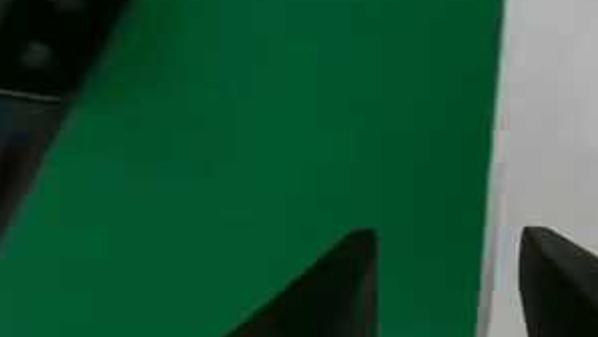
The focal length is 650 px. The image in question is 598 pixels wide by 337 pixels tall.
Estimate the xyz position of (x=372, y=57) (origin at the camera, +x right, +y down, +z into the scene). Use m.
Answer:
(0.020, -0.031, 0.177)

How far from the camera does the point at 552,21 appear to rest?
0.165 m

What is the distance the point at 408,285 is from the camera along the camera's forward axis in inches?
7.05

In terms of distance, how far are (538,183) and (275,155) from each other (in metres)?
0.073

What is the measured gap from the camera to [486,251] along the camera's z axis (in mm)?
173

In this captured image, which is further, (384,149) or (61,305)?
(61,305)

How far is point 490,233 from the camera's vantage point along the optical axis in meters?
0.173

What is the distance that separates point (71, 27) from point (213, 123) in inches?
1.74

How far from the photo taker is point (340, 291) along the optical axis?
0.081 metres

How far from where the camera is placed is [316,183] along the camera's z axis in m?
0.183

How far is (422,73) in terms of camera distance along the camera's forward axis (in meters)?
0.174

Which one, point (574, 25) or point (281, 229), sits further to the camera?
point (281, 229)

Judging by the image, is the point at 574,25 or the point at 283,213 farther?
the point at 283,213

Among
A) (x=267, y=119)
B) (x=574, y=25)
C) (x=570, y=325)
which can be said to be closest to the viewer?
(x=570, y=325)

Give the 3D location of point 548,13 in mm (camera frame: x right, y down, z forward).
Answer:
(66, -41, 165)

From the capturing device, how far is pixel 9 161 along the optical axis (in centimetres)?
20.9

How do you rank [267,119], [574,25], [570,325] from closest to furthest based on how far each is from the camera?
[570,325]
[574,25]
[267,119]

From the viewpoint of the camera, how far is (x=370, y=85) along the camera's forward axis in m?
0.178

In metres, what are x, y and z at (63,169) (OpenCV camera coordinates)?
(-0.068, 0.000, 0.202)

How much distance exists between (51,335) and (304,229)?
0.276 ft

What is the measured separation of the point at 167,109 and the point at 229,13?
3.3 centimetres

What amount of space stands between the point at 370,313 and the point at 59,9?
0.122 metres
